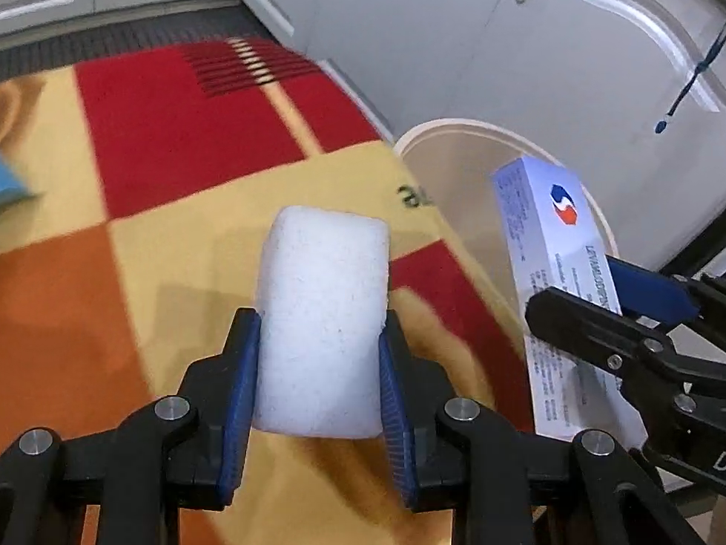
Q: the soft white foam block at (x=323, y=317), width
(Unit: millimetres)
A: 30 mm
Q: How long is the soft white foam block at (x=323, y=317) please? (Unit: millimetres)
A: 56 mm
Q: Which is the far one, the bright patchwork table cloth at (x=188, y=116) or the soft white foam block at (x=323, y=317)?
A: The bright patchwork table cloth
